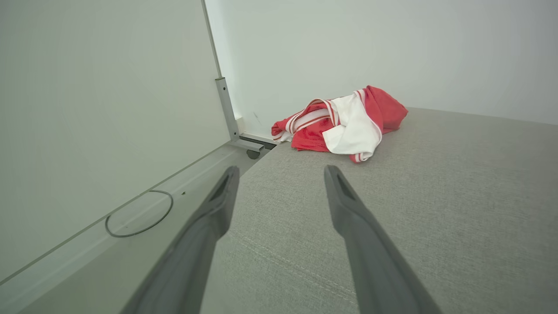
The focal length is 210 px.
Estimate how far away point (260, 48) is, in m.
0.855
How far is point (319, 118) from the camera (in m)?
0.414
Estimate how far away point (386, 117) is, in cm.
37.4
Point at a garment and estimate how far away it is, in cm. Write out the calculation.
Pixel: (340, 125)
Opposite edges: (292, 141), (406, 113)
Size in pixels = sqrt((406 - 292)^2 + (141 - 113)^2) = 117 px
True size: about 21.4 cm
Distance = focal length * true size / size in pixels = 210 * 21.4 / 117 = 38.4 cm
